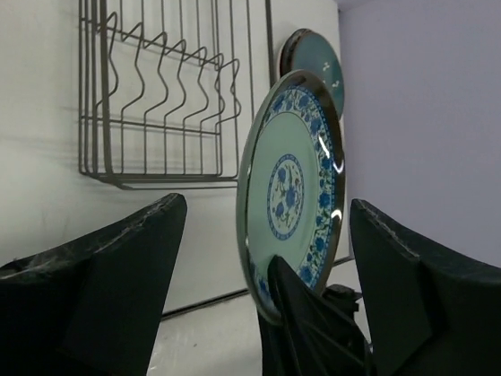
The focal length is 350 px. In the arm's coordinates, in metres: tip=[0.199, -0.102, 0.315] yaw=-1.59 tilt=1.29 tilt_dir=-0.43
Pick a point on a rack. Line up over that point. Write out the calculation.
Rack: at (167, 91)
Going straight down, the gripper lands at: (6, 215)
Error right in the picture: about 0.161 m
Error up in the picture: about 0.176 m
Picture right, in the arm's axes = (cos(yaw), sin(yaw)) = (cos(-1.59), sin(-1.59)) = (-0.019, -1.000)
Picture up, in the arm's axes = (-sin(yaw), cos(yaw)) = (1.000, -0.019)
Move = error right * picture right + error up * picture up = 0.161 * (-0.019, -1.000) + 0.176 * (1.000, -0.019) = (0.173, -0.164) m
Target = tip + move = (0.199, -0.102) + (0.173, -0.164) = (0.372, -0.266) m
Distance to move = sqrt(0.173^2 + (-0.164)^2) = 0.238 m
Already lined up (within 0.02 m)? 0.238 >= 0.02, so no
